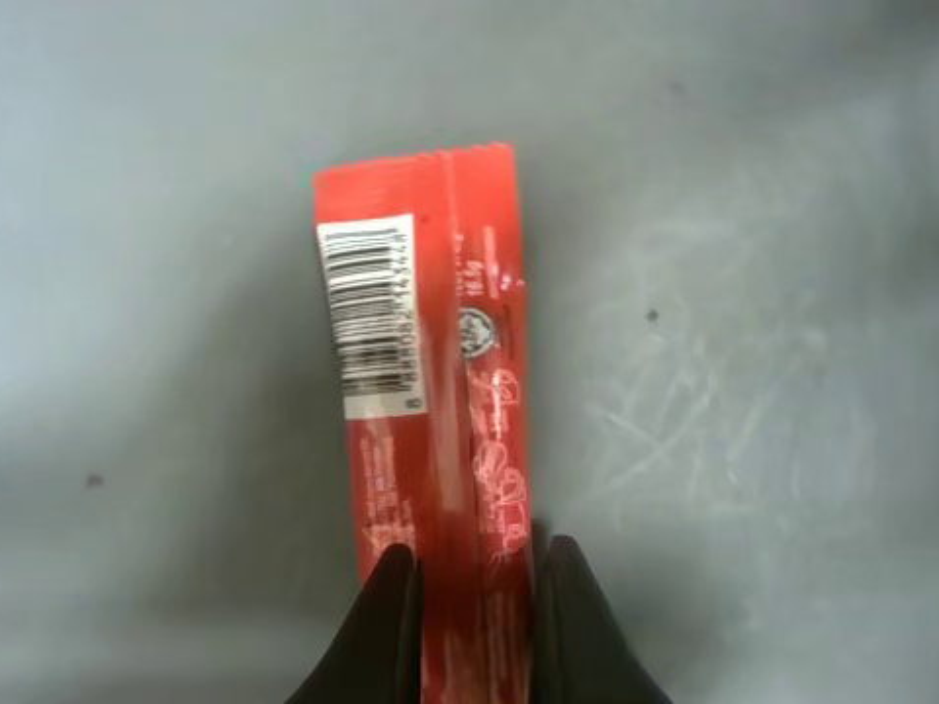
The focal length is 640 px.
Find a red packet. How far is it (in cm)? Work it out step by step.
Location: (419, 221)
Endpoints: (348, 439), (523, 422)
Size in the image = sqrt((523 - 348)^2 + (439 - 422)^2) = 176 px
Actual size ≈ 2.7 cm
Distance = focal length * actual size / size in the image = 640 * 2.7 / 176 = 9.8 cm
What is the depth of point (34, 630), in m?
0.121
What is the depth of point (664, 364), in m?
0.103
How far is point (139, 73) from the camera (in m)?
0.116
